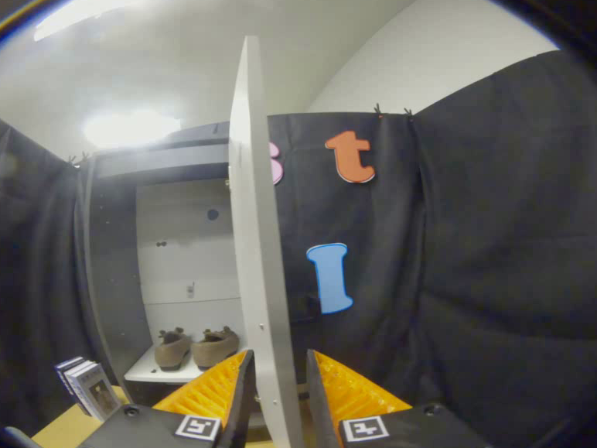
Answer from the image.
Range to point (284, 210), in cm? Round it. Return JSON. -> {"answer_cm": 93}
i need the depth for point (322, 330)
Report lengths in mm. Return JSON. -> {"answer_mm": 868}
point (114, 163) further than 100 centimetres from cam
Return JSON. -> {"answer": false}
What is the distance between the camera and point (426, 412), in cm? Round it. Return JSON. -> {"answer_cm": 6}
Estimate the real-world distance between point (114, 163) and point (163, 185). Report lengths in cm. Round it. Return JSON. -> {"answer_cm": 29}
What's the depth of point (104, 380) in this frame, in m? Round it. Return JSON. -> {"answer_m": 0.49}
